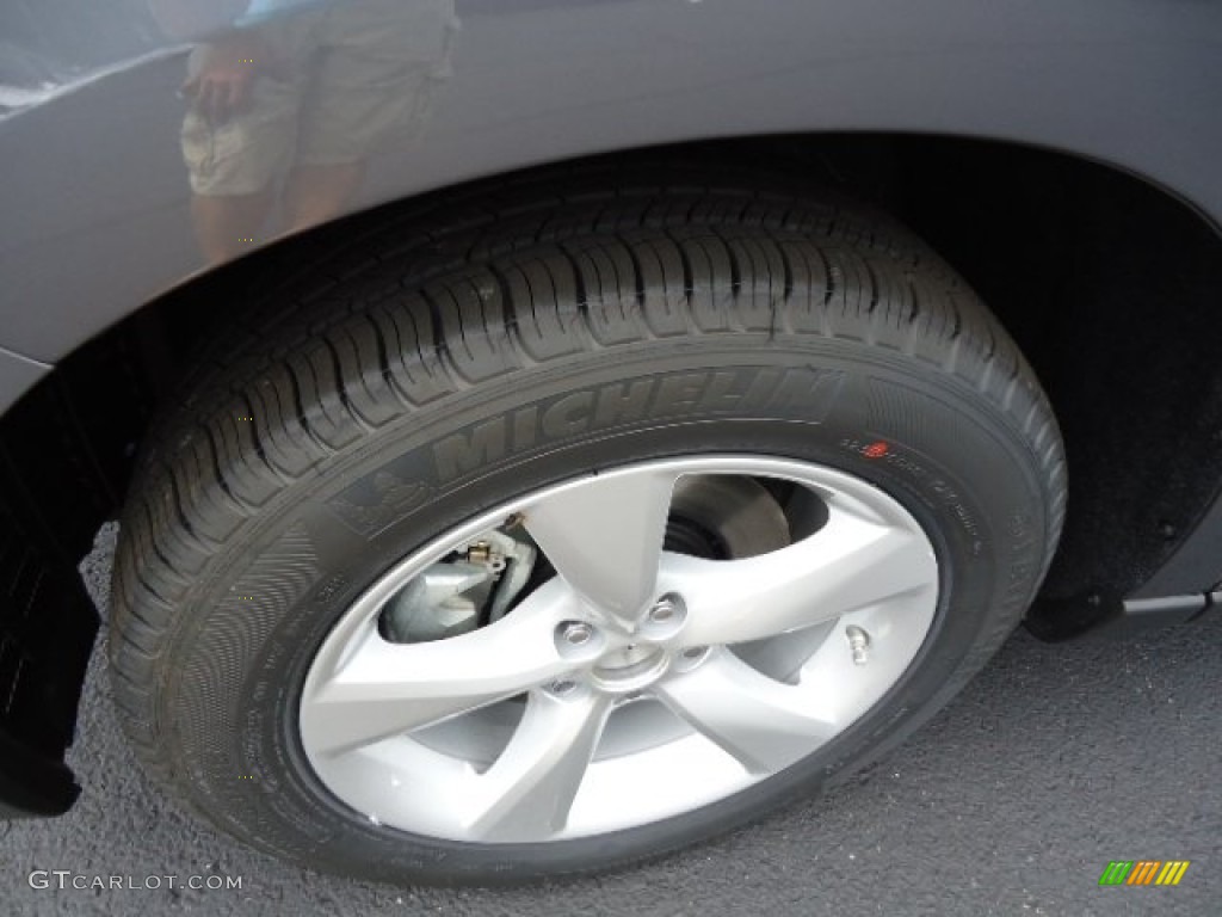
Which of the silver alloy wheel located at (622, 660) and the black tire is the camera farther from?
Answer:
the silver alloy wheel
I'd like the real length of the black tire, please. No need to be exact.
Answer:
0.6 metres
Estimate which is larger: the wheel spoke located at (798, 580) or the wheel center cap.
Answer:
the wheel spoke
